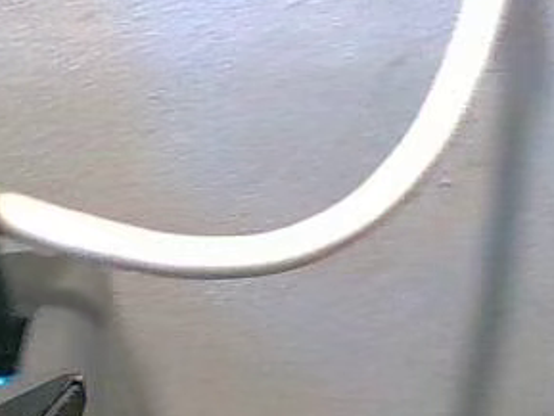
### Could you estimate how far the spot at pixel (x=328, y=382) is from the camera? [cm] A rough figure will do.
56

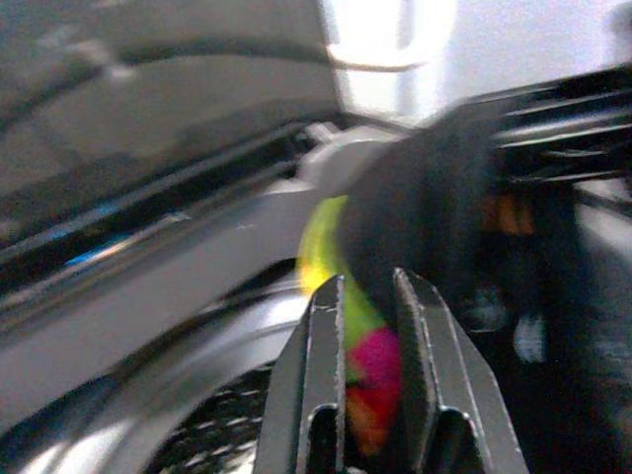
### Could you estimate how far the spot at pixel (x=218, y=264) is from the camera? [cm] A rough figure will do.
31

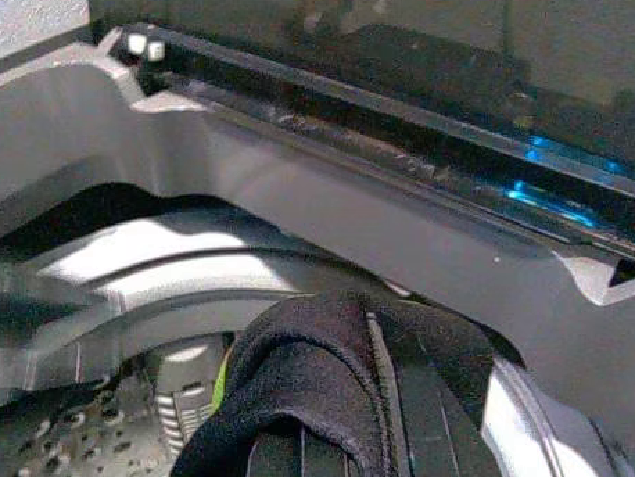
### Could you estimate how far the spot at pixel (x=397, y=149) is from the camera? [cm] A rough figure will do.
30

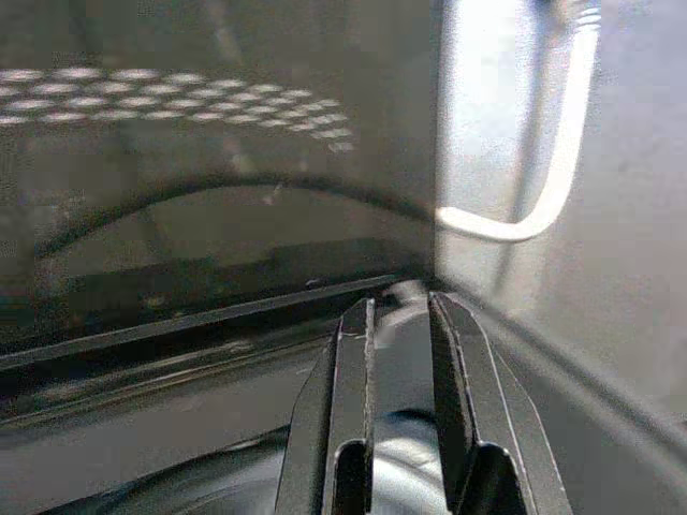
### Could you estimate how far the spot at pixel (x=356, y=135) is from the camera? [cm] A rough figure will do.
32

